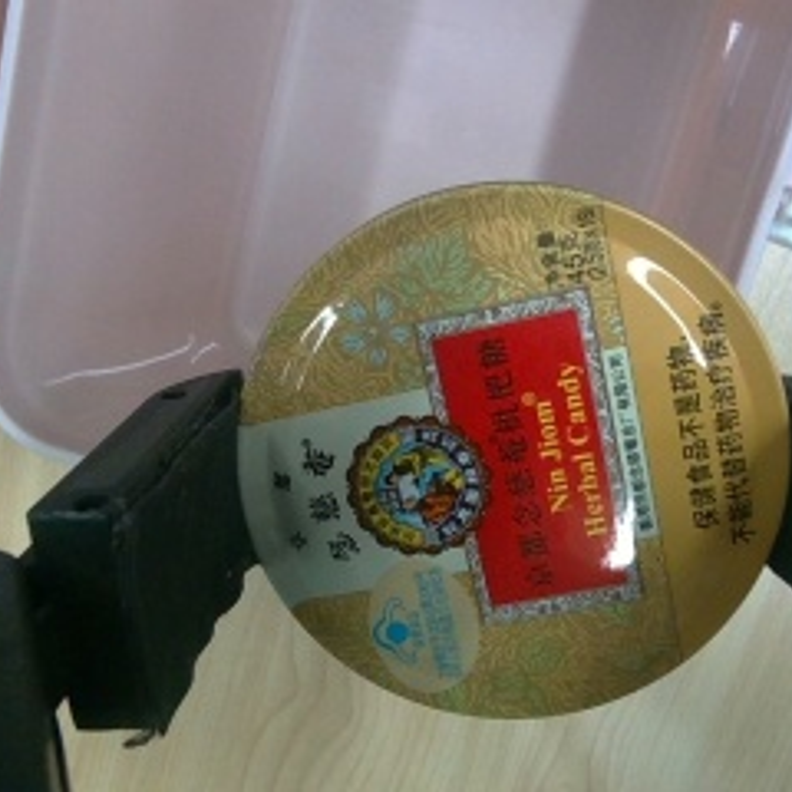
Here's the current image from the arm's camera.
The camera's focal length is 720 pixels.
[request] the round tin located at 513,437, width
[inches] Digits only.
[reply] 2.7
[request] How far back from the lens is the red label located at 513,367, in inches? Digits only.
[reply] 3.4
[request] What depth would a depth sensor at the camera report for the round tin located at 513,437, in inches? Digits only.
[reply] 3.4
